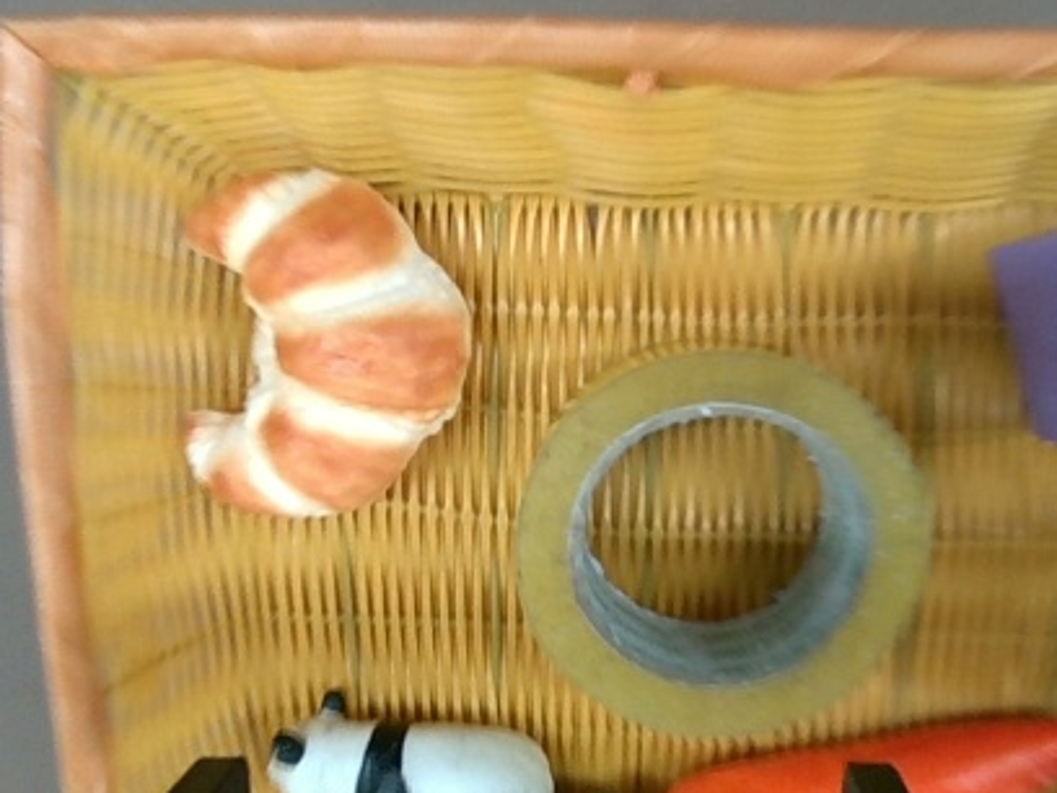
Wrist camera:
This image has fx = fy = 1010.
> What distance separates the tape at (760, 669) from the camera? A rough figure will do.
It's about 29 centimetres away.
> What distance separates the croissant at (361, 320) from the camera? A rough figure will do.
It's about 27 centimetres away.
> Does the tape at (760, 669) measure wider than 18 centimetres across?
no
